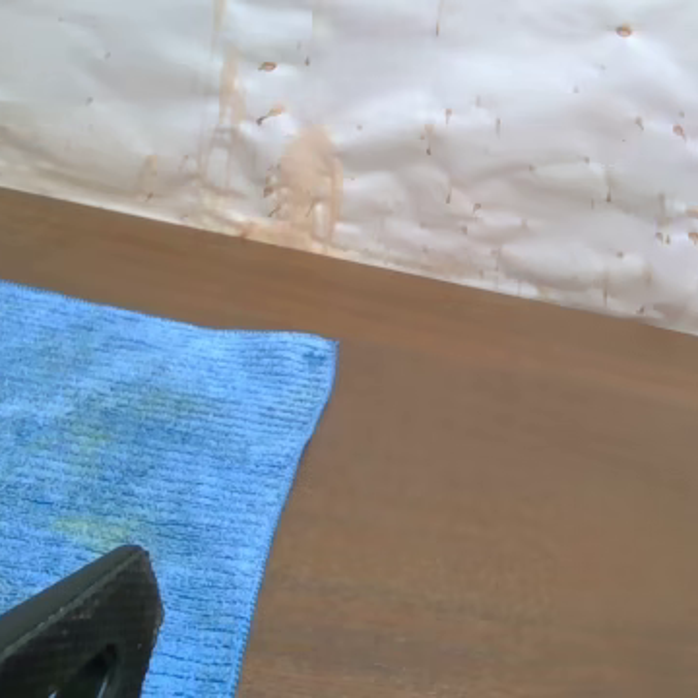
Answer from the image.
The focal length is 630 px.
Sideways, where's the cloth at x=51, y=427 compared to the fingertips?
8.4 inches left
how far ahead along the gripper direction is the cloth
Around 7.8 inches
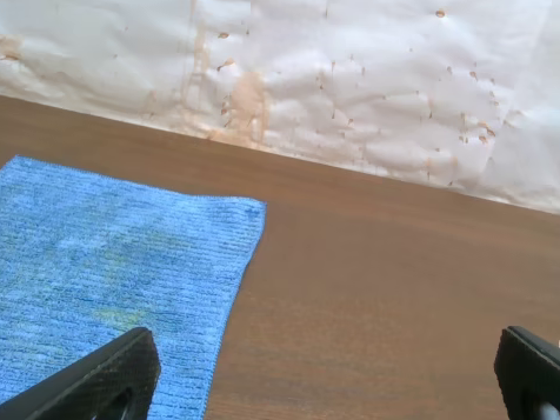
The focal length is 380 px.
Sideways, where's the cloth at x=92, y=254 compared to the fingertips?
8.4 inches left
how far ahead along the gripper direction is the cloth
Around 7.8 inches
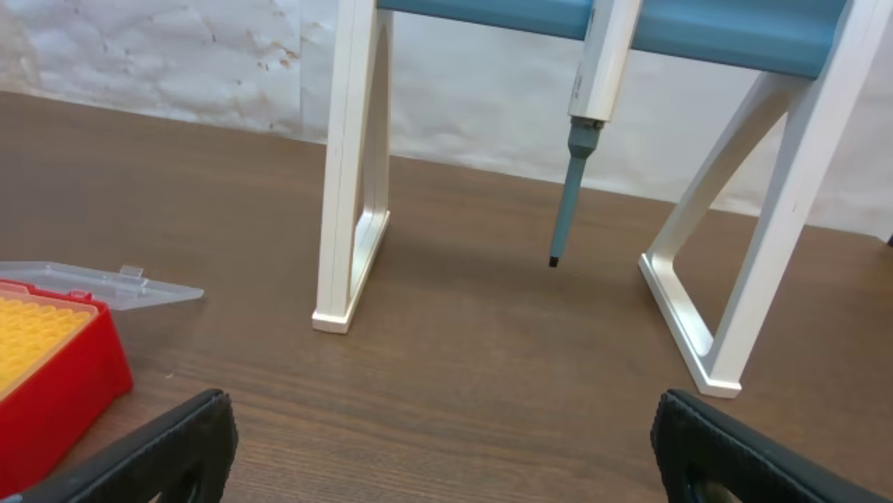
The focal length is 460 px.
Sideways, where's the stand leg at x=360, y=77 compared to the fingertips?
2.1 inches left
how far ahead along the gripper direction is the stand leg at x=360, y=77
Around 8.3 inches
